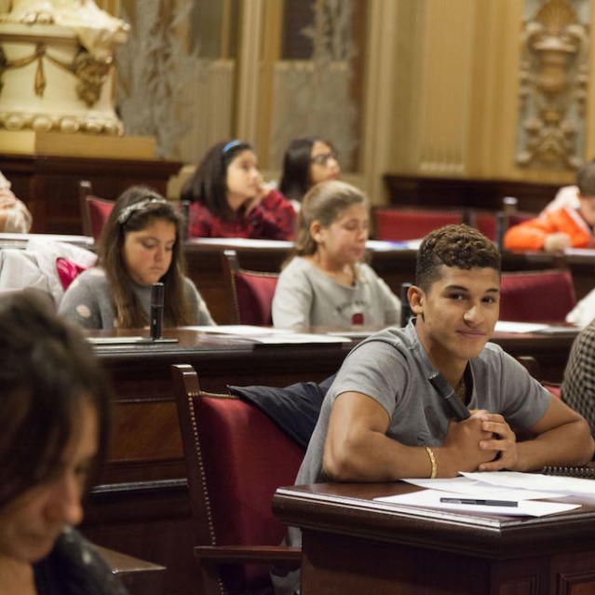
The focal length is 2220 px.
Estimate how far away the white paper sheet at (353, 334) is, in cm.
607.5
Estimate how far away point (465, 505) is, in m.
3.34
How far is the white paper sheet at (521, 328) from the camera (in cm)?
665.3
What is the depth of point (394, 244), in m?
9.23
